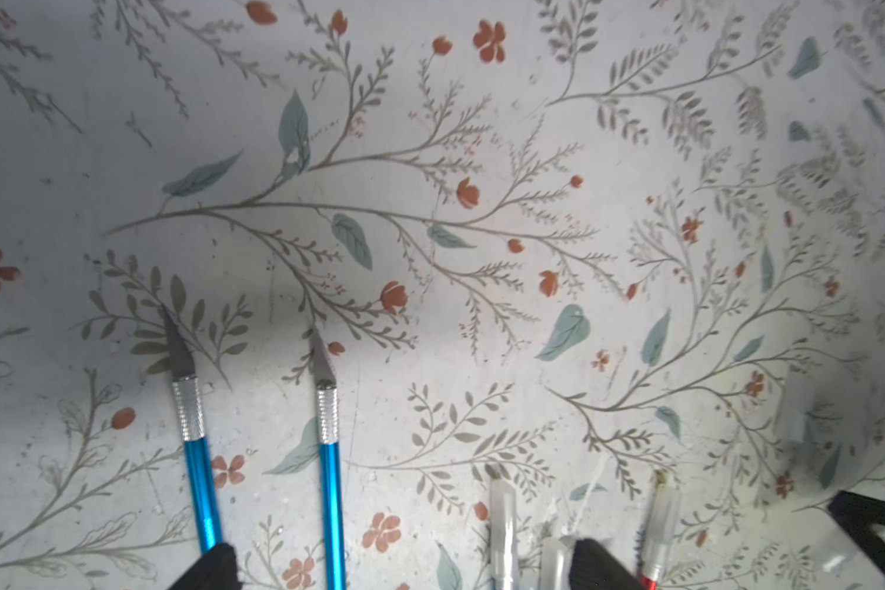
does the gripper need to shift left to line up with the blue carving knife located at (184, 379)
Yes

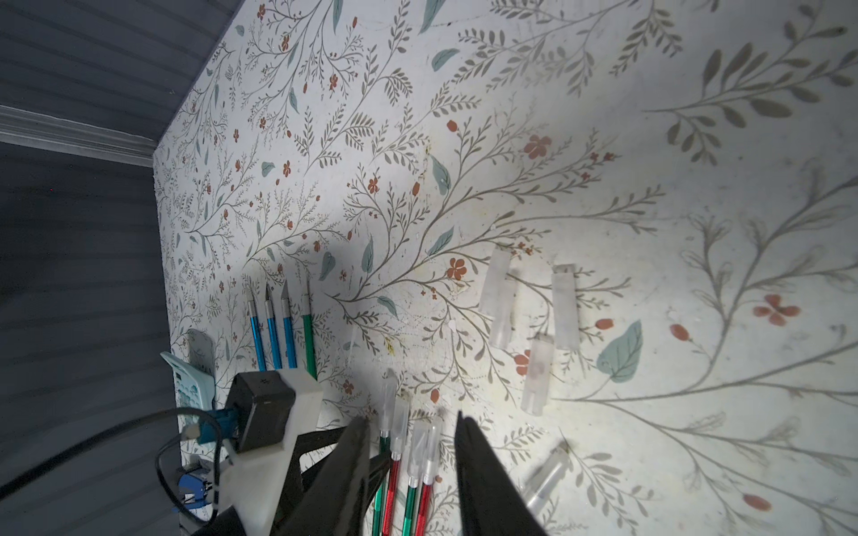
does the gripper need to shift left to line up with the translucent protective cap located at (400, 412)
Yes

